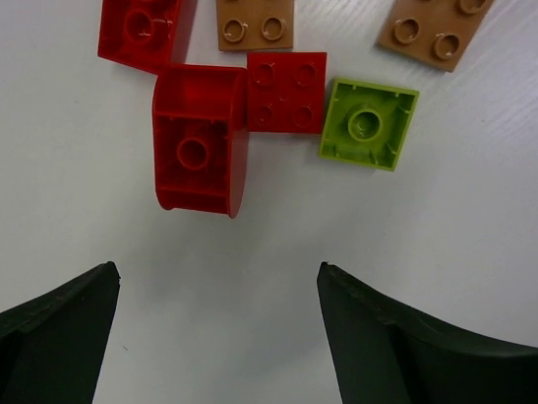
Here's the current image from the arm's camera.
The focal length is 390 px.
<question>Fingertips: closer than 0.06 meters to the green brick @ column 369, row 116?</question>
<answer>No</answer>
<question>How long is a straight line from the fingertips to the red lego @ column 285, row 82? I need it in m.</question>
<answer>0.080 meters</answer>
